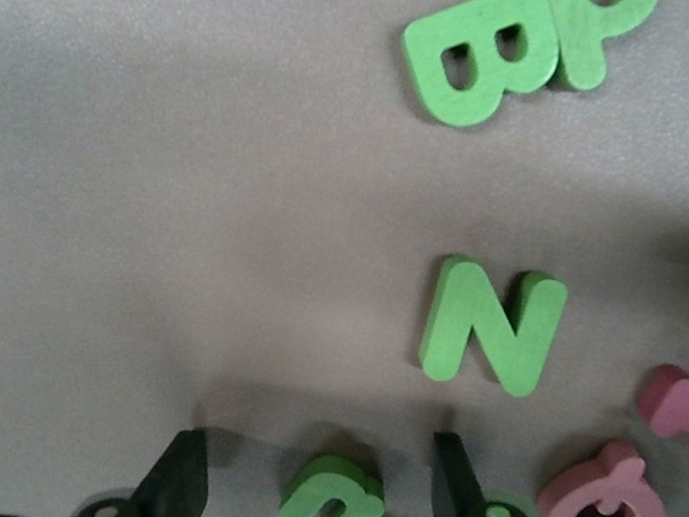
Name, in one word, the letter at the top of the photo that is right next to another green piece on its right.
B
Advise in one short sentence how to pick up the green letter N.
Close the gripper gently across one of its straight outer strokes, then lift it straight up.
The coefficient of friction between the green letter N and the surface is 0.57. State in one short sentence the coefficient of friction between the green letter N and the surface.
The coefficient of friction is 0.57.
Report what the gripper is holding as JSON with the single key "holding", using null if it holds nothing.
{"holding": null}
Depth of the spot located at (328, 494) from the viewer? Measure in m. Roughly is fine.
Approximately 0.15 m.
